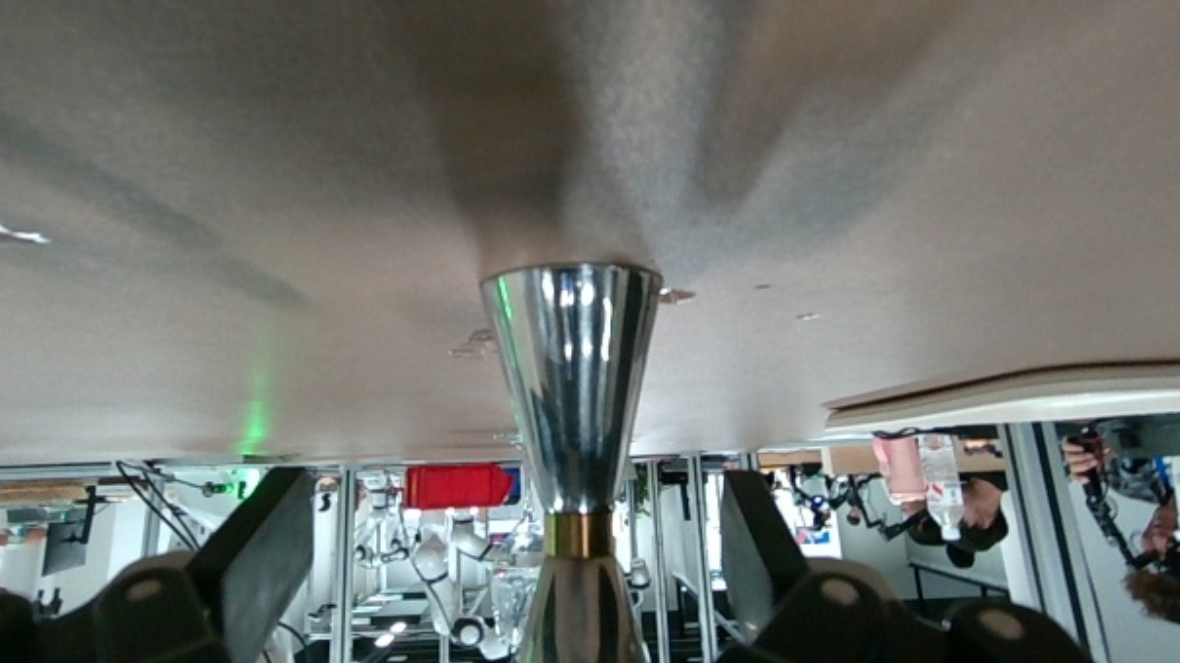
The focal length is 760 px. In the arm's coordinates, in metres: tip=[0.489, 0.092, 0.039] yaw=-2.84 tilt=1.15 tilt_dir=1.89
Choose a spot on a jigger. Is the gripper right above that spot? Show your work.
Jigger: pixel (572, 383)
Spot straight below the gripper: (506, 300)
Gap right in the picture ≈ 0.014 m
Gap up in the picture ≈ 0.019 m (as if seen from straight overhead; perspective puts the point's pixel below the landing spot)
Picture right, in the arm's axes = (cos(yaw), sin(yaw)) = (cos(-2.84), sin(-2.84)) = (-0.955, -0.297)
Picture up, in the arm's axes = (-sin(yaw), cos(yaw)) = (0.297, -0.955)
Move = gap right · picture right + gap up · picture up = 0.014 · (-0.955, -0.297) + 0.019 · (0.297, -0.955) = (-0.008, -0.022) m
Target = tip + move = (0.489, 0.092) + (-0.008, -0.022) = (0.481, 0.070) m
Length of the move = √((-0.008)² + (-0.022)²) = 0.023 m
Lined up (within 0.02 m)? 0.023 ≥ 0.02, so no
